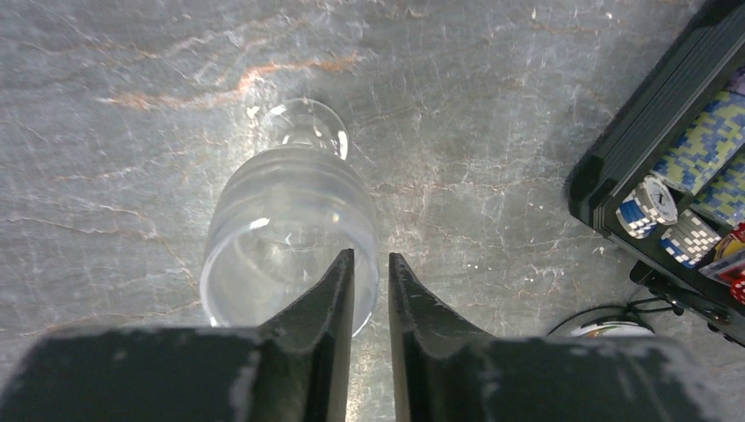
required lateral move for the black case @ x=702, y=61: right
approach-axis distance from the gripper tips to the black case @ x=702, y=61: 7 inches
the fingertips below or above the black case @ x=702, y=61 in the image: below
